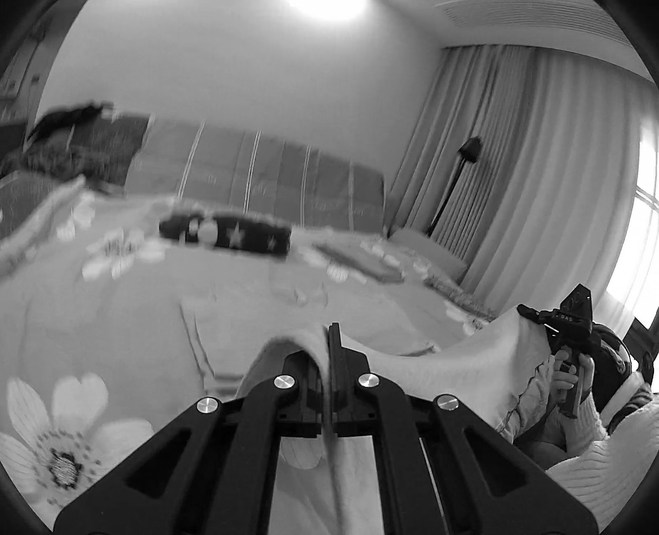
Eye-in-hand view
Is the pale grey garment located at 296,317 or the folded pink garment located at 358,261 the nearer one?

The pale grey garment, it seems.

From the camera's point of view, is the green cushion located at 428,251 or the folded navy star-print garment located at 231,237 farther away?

It would be the green cushion.

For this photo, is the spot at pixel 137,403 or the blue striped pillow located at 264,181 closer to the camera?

Closer: the spot at pixel 137,403

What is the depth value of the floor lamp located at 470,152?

Depth: 46.5 in.

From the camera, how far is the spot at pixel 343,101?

The camera is 56.5 in from the spot at pixel 343,101.

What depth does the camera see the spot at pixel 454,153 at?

Depth: 58.1 in.

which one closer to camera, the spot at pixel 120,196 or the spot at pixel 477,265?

The spot at pixel 120,196 is closer.

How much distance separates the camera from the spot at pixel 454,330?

23.1 in.

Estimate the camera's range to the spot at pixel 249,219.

About 25.3 in from the camera.

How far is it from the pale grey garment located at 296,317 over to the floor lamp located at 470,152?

Roughly 53.8 in.

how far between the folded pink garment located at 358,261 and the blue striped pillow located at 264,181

Somewhere around 27.6 in.

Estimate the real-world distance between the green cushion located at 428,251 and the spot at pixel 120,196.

roughly 59.9 in

